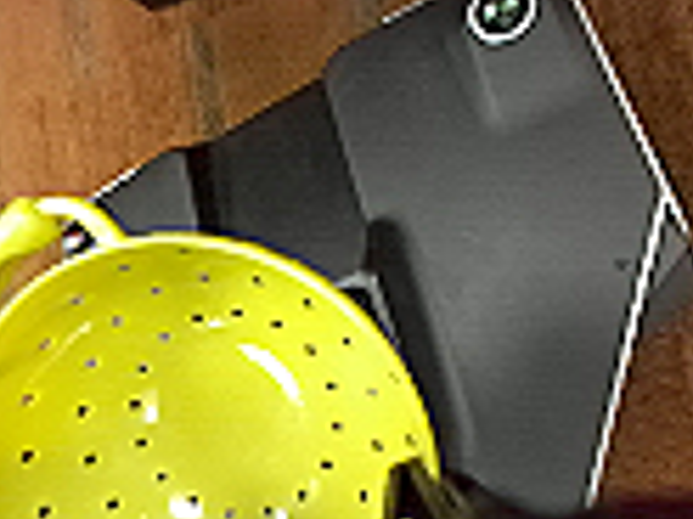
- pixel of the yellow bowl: (171, 408)
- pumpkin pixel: can't see any pumpkin
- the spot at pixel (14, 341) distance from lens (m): 0.14
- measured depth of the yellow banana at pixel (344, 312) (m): no yellow banana visible
